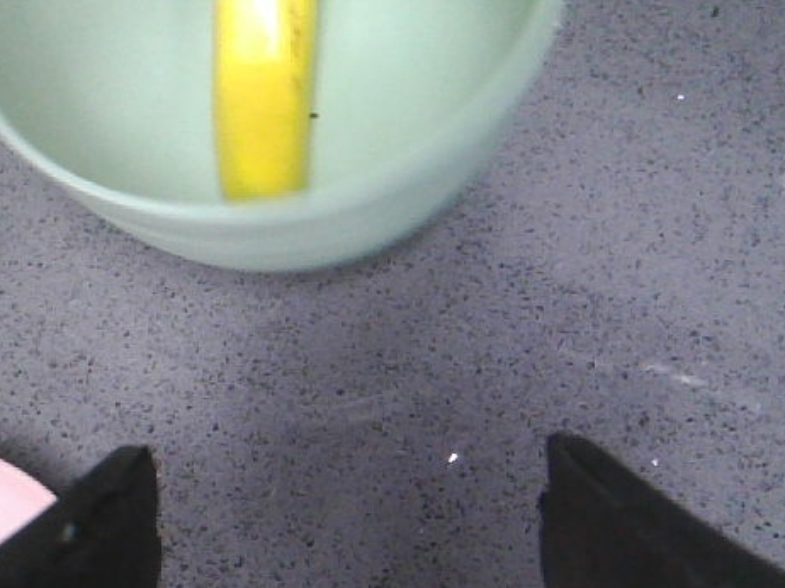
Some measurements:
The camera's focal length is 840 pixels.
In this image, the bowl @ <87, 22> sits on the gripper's left.
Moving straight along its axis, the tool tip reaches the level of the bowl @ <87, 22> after 235 millimetres.
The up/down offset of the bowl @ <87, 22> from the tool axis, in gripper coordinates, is 59 millimetres up.
